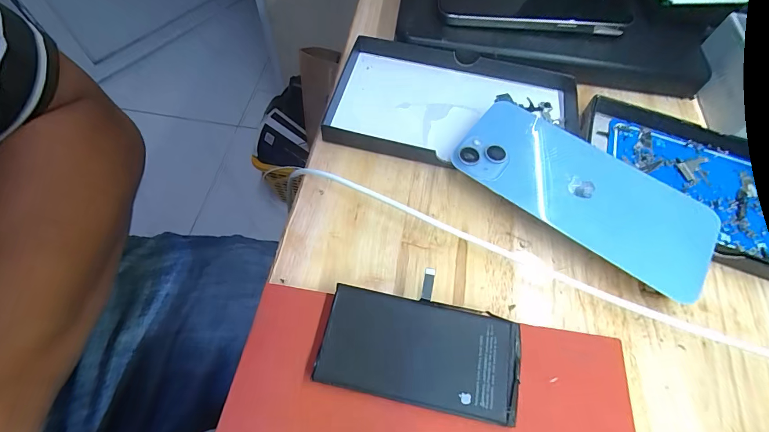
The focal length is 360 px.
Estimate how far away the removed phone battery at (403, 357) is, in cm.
17.9
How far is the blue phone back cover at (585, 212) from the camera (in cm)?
22.5
